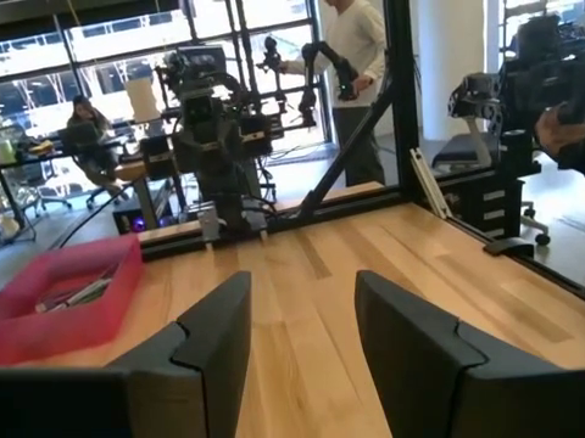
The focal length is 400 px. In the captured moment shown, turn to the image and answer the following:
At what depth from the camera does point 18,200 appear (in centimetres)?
408.0

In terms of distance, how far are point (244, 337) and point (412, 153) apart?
727mm

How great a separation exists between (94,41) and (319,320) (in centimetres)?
458.0

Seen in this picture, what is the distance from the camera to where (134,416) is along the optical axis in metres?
0.036

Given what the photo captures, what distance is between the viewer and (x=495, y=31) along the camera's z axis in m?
3.452

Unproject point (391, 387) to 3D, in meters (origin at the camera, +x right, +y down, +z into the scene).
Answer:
(0.021, 0.036, 0.084)

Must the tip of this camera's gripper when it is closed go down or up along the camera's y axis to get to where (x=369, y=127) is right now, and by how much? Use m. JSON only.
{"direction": "up", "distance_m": 0.189}

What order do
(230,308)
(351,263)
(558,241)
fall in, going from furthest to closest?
(558,241) → (351,263) → (230,308)

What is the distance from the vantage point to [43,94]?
4.055 m

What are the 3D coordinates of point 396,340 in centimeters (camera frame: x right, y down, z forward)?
(2.1, 2.5, 8.1)

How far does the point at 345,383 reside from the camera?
1.252ft

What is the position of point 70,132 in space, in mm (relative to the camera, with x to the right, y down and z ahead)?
(-2229, -872, 3813)

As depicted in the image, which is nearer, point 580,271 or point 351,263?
point 580,271

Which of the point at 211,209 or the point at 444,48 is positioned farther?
the point at 444,48

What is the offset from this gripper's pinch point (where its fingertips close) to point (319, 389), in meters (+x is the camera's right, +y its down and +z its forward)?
(0.022, 0.145, 0.270)

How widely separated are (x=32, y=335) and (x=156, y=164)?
0.903 ft

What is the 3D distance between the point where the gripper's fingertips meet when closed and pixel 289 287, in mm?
469

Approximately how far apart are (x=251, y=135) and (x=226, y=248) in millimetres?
246

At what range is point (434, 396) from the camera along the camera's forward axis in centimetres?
6.7

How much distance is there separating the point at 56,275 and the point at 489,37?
388.1 centimetres

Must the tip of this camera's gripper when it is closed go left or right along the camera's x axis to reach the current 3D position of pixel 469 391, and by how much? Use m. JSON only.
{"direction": "right", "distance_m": 0.022}

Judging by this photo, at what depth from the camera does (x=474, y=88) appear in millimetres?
836

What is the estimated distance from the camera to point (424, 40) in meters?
3.623

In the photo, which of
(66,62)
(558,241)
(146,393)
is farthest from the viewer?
(66,62)

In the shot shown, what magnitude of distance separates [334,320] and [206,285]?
0.769 feet

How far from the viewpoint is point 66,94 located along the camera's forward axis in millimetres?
4082

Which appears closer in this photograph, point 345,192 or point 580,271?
point 580,271
